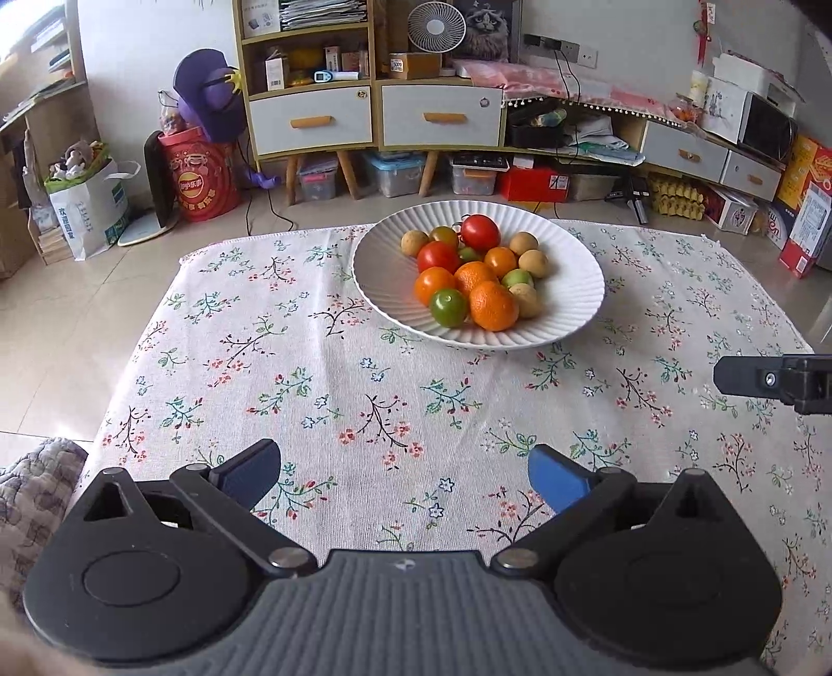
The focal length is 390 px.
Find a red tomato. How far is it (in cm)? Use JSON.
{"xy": [481, 233], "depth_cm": 32.4}
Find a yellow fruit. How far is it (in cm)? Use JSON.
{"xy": [533, 261], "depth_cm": 30.4}
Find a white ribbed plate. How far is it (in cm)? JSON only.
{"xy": [385, 275], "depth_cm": 30.7}
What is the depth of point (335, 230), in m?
0.407
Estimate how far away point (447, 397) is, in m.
0.260
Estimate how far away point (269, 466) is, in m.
0.127
